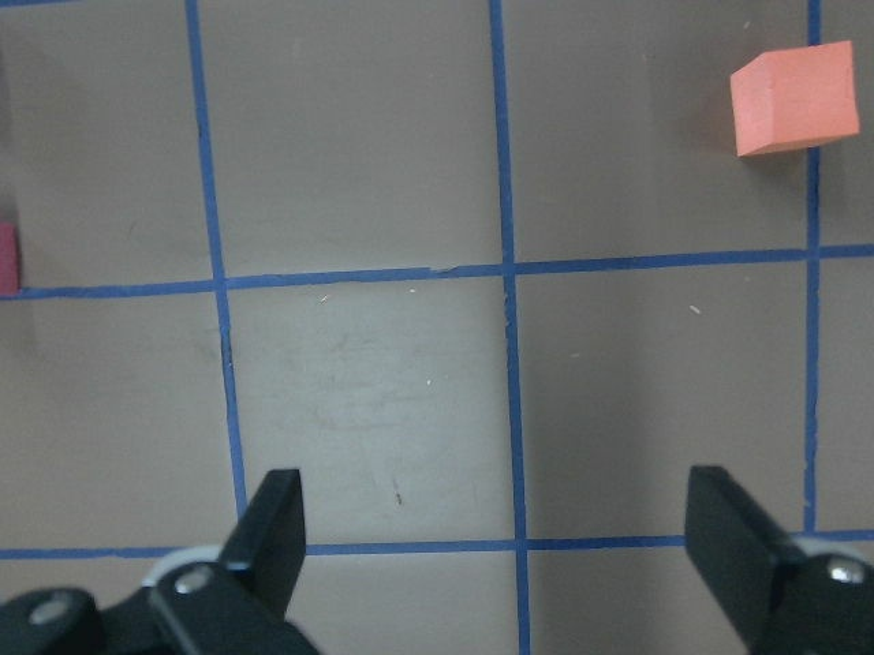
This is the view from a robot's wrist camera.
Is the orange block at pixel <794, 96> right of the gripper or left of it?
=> right
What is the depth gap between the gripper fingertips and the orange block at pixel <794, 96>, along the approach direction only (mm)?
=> 318
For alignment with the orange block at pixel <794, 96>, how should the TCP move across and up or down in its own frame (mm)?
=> 219 right and 135 up
